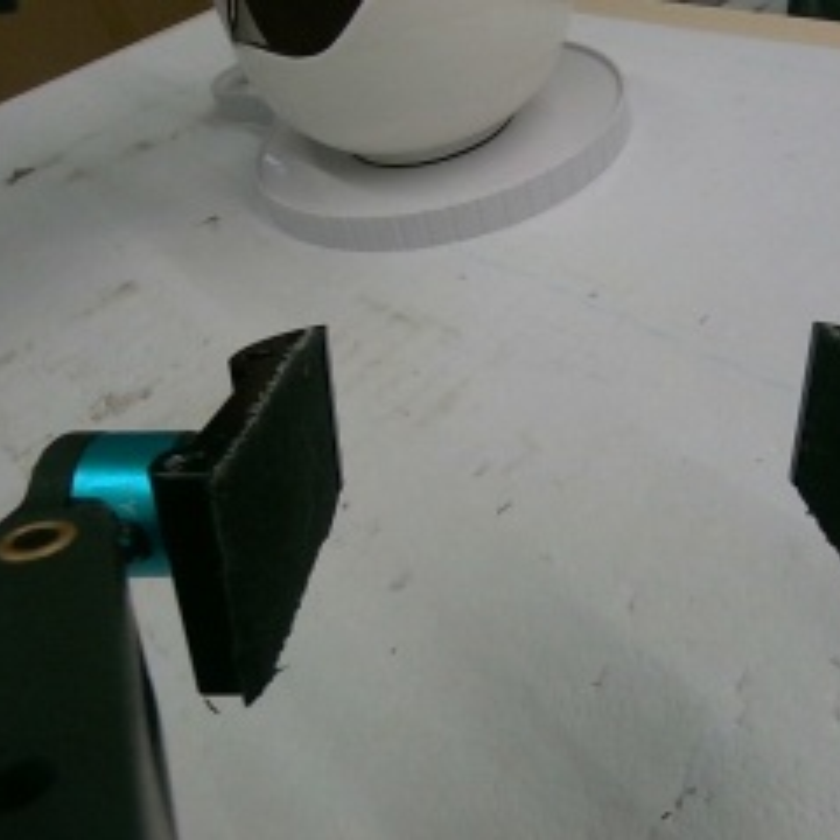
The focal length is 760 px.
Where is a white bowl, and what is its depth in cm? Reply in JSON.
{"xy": [432, 68], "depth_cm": 25.8}
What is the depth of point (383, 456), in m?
0.22
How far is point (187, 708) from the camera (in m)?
0.17
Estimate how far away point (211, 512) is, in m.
0.07
